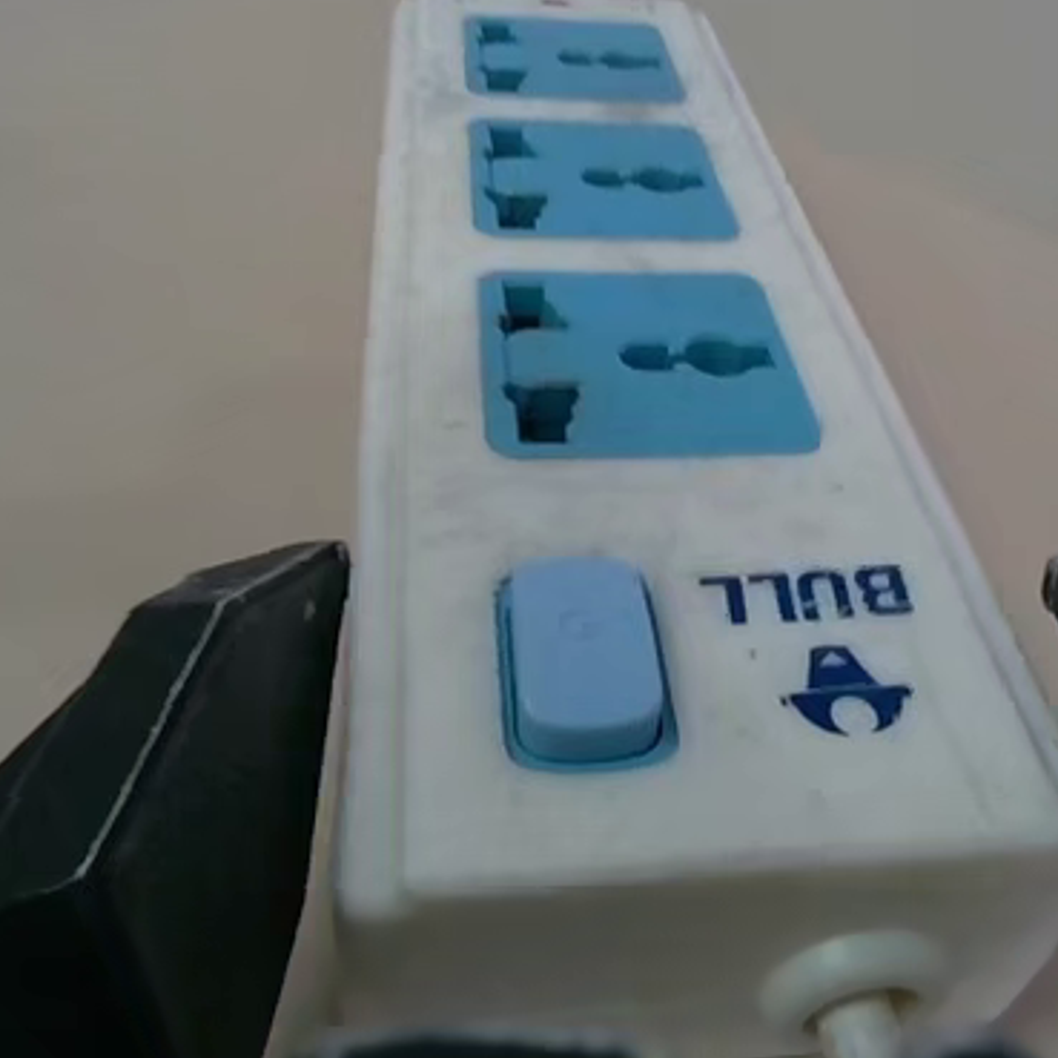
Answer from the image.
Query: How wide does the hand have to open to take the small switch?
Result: 13 mm
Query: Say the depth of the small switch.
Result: 88 mm
